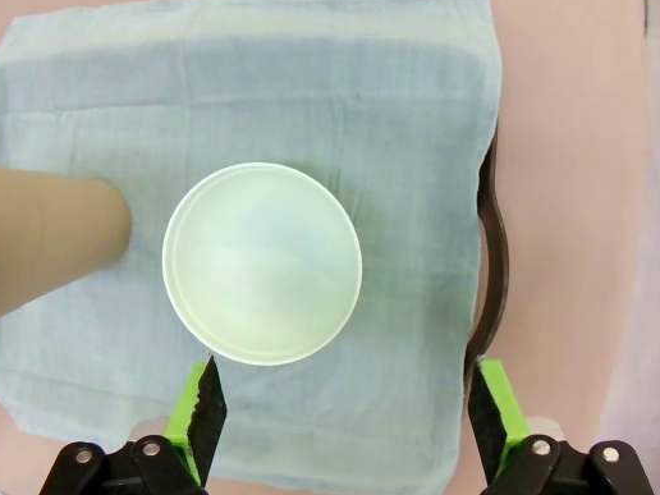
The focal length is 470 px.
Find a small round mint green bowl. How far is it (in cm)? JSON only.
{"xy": [264, 259], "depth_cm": 29.7}
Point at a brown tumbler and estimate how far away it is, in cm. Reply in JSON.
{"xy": [10, 235], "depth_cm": 17.4}
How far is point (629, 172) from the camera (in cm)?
28.2
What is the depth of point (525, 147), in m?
0.288
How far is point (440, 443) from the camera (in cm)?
28.9
